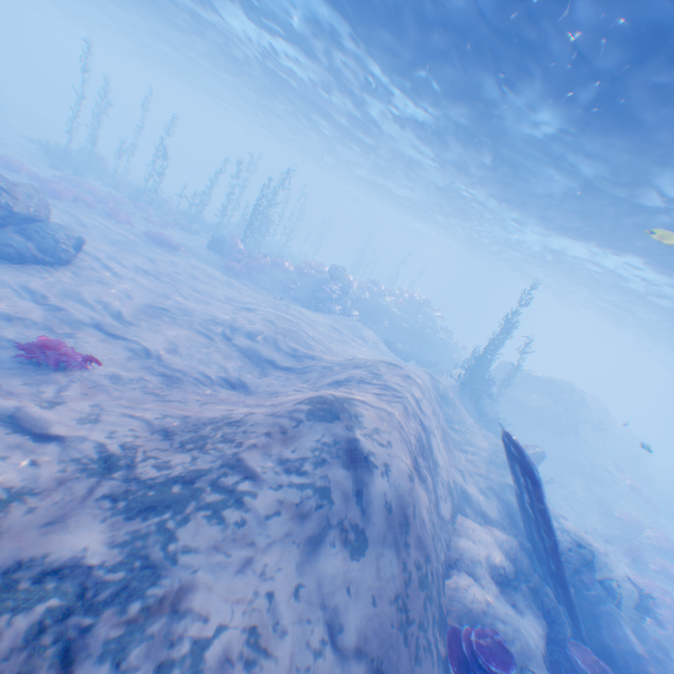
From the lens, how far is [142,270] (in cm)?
1580

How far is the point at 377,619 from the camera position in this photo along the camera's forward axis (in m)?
4.41

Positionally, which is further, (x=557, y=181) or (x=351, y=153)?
(x=351, y=153)

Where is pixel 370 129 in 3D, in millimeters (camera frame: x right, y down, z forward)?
(2221, -13925, 22562)

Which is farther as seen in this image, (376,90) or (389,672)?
(376,90)

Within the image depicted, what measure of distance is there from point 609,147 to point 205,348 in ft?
49.7

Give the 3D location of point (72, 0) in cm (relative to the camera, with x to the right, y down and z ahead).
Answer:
(-2743, -3485, 3491)

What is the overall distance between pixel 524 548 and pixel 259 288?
19.6 m

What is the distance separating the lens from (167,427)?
5.91 meters

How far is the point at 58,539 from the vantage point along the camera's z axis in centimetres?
361

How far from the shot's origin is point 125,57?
5241cm

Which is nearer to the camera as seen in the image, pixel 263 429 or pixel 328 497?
pixel 328 497

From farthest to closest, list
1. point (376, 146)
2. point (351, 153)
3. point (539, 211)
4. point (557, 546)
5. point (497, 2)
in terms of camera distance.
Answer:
point (351, 153) > point (376, 146) > point (539, 211) > point (497, 2) > point (557, 546)

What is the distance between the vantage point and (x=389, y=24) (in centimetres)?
1155

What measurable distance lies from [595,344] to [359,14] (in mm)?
91346

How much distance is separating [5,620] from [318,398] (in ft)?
14.8

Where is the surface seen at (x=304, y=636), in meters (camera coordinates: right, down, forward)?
(-0.36, 3.34, 3.75)

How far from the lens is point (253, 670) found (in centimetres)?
334

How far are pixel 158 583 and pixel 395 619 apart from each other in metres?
3.19

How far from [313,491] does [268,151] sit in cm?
7618

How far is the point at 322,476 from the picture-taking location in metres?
4.93

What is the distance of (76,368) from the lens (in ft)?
25.1

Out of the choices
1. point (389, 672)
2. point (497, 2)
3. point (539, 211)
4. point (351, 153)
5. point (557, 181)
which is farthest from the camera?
point (351, 153)
